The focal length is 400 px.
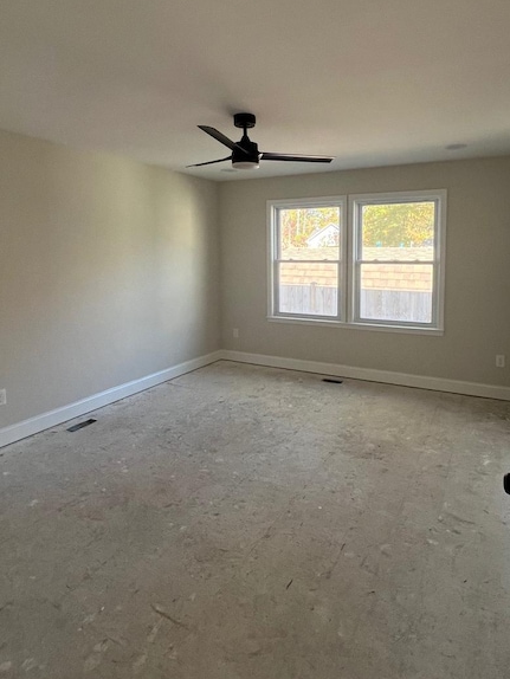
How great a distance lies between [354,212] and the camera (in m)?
4.52

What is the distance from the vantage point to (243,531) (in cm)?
239

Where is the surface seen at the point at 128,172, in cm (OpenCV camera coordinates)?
(-131, -180, 419)

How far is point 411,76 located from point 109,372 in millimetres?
3807

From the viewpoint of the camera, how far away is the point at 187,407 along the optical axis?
423 centimetres

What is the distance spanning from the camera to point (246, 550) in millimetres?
2246

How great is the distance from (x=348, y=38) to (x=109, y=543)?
277cm

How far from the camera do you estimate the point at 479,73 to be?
191 cm

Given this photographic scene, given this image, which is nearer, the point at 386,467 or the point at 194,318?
the point at 386,467

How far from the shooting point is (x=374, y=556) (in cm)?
215

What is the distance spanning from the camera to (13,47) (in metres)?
1.84

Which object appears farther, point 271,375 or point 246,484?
point 271,375

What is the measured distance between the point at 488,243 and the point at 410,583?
10.7 feet

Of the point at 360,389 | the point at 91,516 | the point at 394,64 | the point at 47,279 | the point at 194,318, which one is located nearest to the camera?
the point at 394,64

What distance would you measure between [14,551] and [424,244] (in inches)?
166

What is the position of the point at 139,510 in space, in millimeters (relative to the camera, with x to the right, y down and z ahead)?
(-662, 973, 2644)

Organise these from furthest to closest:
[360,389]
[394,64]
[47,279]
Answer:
[360,389] > [47,279] > [394,64]

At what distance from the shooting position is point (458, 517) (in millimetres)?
2397

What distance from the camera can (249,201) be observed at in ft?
17.3

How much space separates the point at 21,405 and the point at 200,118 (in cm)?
276

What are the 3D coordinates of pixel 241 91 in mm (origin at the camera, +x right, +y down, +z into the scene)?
(-73, -1506, 2270)

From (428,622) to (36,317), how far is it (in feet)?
11.4
